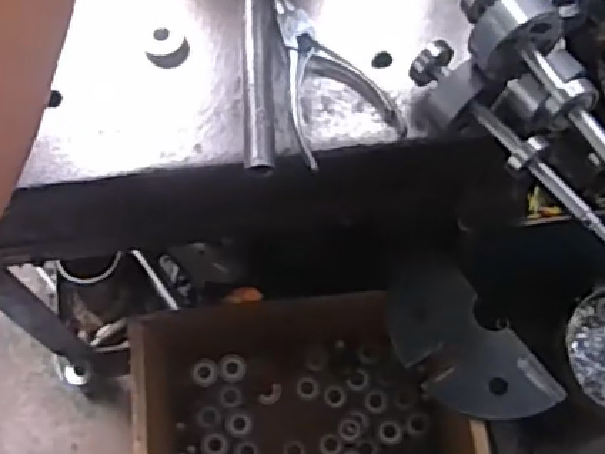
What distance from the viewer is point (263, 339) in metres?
0.91

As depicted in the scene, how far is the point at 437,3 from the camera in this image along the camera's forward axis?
1.910ft

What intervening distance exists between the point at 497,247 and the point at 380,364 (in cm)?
18.6

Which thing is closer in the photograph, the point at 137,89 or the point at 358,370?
the point at 137,89

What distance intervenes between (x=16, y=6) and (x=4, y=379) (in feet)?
2.49

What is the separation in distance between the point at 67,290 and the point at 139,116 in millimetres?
454

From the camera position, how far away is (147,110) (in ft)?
1.78

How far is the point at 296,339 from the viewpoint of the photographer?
0.91 metres

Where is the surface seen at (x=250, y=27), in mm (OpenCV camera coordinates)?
(-35, -133, 546)

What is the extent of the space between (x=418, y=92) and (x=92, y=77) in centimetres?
22.3

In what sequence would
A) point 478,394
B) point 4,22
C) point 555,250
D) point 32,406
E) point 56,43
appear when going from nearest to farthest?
point 4,22, point 56,43, point 478,394, point 555,250, point 32,406

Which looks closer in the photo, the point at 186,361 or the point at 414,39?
the point at 414,39

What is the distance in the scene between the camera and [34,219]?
1.857 feet

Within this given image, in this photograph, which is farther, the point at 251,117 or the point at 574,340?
the point at 574,340

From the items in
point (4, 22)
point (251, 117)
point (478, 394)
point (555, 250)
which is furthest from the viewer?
point (555, 250)

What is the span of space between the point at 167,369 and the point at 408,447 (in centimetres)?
27.6

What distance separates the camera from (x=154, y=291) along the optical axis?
91.6 centimetres

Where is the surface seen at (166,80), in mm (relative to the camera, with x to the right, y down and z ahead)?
(-93, -99, 551)

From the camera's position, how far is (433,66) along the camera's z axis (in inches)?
20.39

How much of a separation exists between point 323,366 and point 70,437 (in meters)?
0.30

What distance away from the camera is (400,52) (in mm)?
561

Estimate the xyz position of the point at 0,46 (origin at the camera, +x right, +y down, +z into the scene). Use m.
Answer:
(-0.093, -0.055, 0.250)

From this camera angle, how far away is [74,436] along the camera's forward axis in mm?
901
